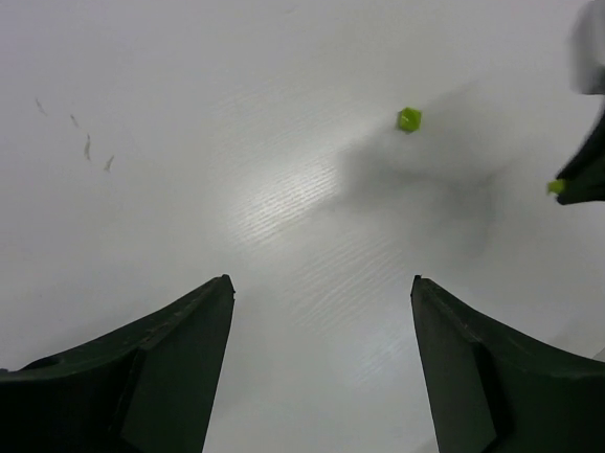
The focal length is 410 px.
Q1. From the wrist camera view, how far is the green round-edged plastic brick at (410, 115) from the fingertips?
A1. 25.9 centimetres

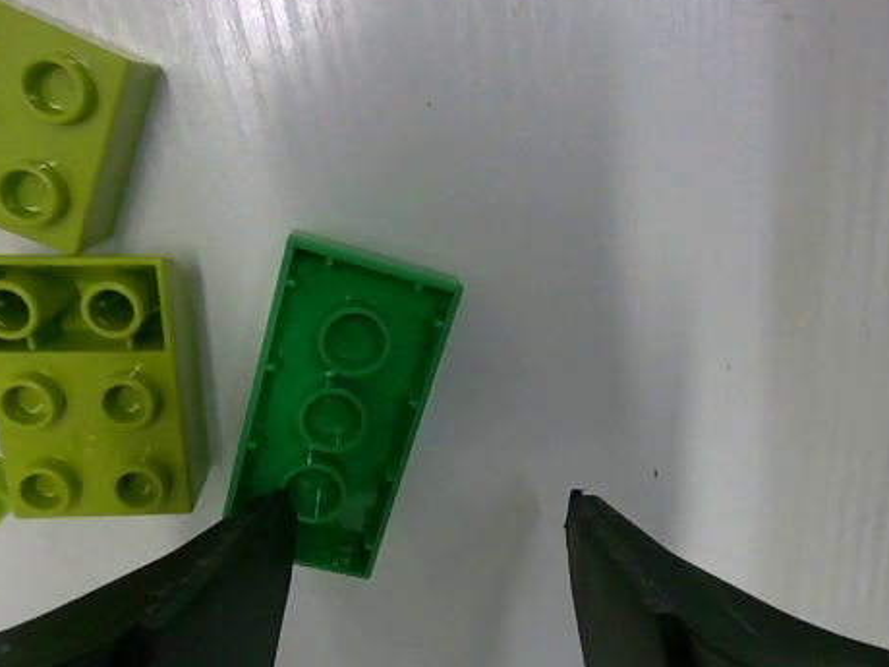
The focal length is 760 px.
Q2. From the wrist camera view, how far is the big green lego at (4, 118) from the fingertips?
A2. 9.6 centimetres

